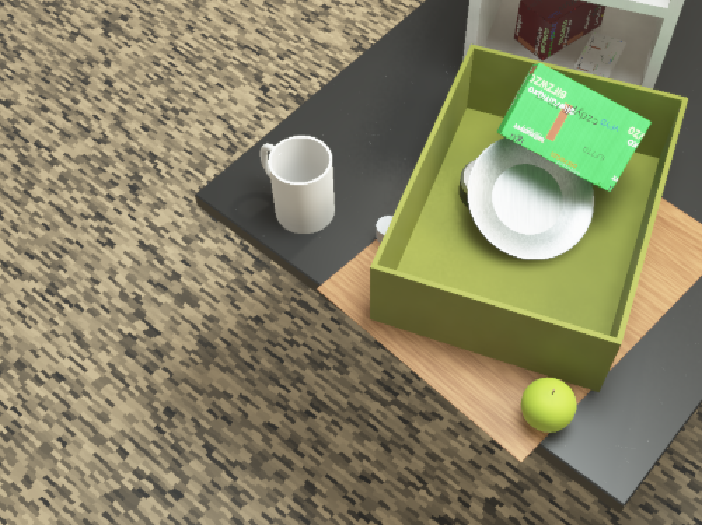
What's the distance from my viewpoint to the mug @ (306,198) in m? Approx. 1.22 m
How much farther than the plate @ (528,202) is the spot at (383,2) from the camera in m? Approx. 1.32 m
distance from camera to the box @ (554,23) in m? Approx. 1.39 m
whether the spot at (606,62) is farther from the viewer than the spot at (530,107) Yes
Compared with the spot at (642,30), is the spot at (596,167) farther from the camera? No
